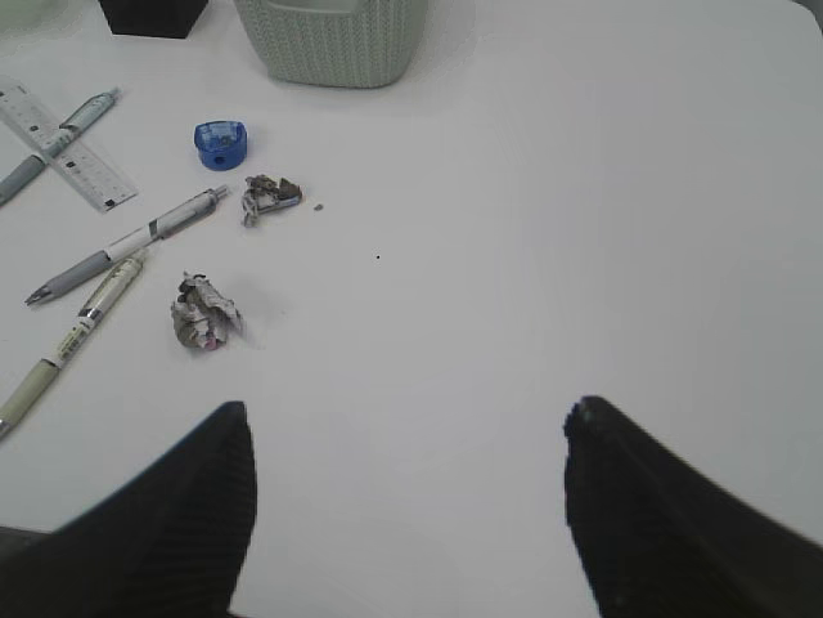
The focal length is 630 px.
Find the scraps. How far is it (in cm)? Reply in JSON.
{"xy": [207, 313], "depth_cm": 37.7}
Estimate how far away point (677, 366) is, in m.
0.374
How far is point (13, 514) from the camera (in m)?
0.327
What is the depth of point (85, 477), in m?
0.339
